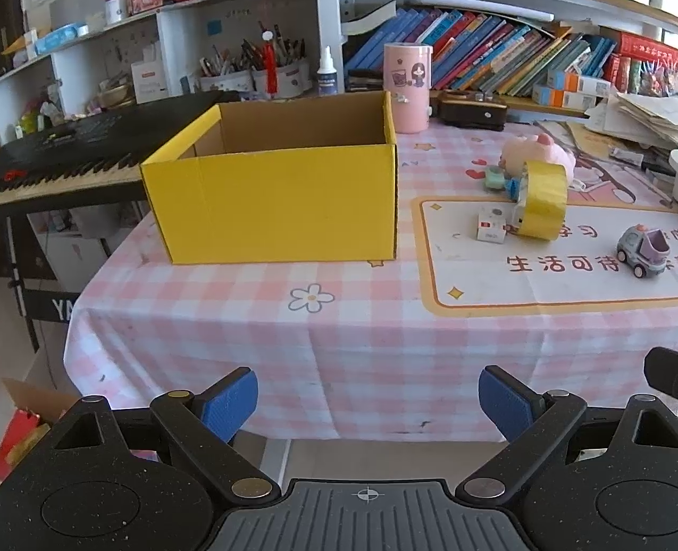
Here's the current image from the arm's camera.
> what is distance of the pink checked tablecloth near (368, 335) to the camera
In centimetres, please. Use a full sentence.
In this image, the depth of the pink checked tablecloth near (368, 335) is roughly 31.9 cm.
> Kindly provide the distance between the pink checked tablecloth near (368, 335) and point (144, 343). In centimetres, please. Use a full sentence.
The straight-line distance between the pink checked tablecloth near (368, 335) and point (144, 343) is 23.4 cm.
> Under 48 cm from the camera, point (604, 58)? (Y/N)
N
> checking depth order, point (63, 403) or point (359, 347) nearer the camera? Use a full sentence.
In the comparison between point (63, 403) and point (359, 347), the closer to the camera is point (359, 347).
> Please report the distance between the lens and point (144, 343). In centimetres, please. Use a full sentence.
Relative to the camera, point (144, 343) sits at a depth of 37.3 cm.
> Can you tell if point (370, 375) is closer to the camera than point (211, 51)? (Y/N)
Y
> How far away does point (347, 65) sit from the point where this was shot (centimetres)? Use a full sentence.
The depth of point (347, 65) is 78.2 cm.
